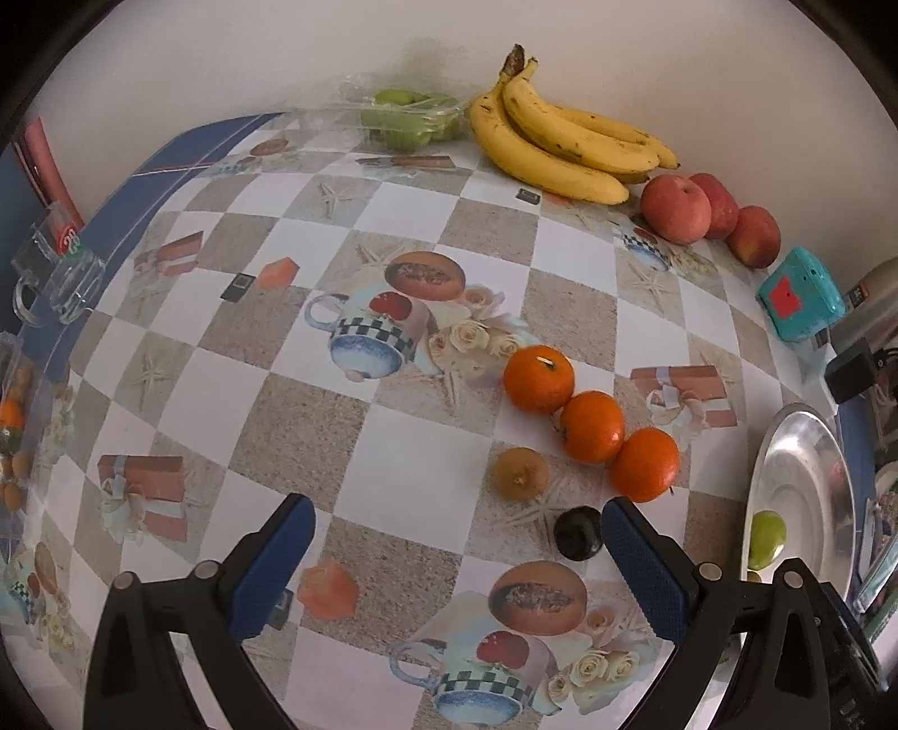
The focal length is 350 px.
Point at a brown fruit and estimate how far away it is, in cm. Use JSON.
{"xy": [519, 475], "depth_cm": 14.9}
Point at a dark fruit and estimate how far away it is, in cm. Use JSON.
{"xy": [578, 528], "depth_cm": 14.4}
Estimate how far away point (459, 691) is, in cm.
12.2
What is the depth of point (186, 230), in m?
0.22
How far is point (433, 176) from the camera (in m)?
0.26
